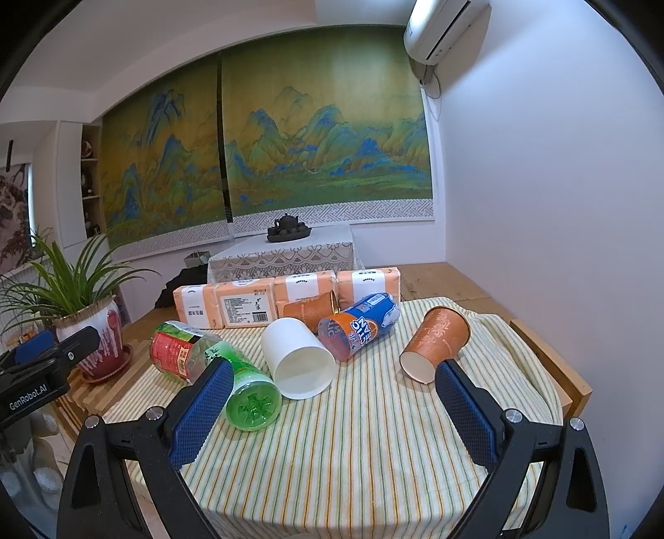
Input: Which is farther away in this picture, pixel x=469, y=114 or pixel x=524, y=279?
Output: pixel x=469, y=114
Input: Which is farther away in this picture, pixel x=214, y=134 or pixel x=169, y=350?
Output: pixel x=214, y=134
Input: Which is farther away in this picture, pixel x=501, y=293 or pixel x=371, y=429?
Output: pixel x=501, y=293
